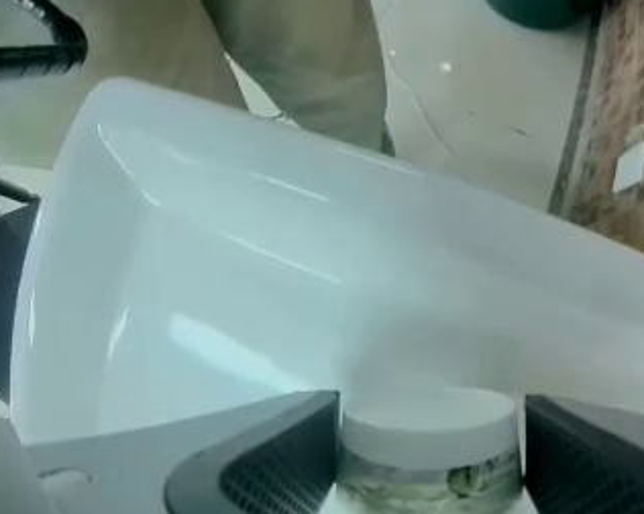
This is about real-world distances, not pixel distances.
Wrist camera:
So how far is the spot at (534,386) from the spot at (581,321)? Approximately 3.0 centimetres.
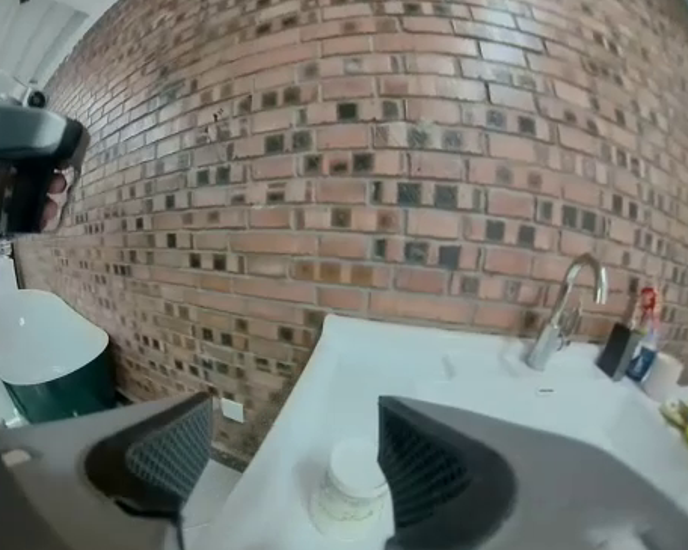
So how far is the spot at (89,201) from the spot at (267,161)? Approximately 97.7 centimetres.
